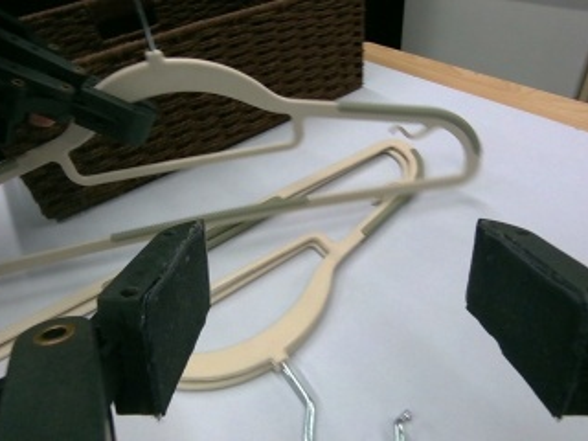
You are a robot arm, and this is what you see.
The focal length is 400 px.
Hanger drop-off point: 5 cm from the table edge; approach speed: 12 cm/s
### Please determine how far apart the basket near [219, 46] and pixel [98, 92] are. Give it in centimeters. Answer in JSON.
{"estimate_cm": 17.0}

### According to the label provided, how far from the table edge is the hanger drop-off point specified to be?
5 cm

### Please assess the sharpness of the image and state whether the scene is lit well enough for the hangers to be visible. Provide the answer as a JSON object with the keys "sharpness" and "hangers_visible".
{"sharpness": "slightly blurry", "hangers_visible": true}

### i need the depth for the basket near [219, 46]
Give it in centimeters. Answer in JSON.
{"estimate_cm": 36.4}

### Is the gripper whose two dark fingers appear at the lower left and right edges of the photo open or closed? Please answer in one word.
Open

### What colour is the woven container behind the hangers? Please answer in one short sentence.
The woven container is dark brown.

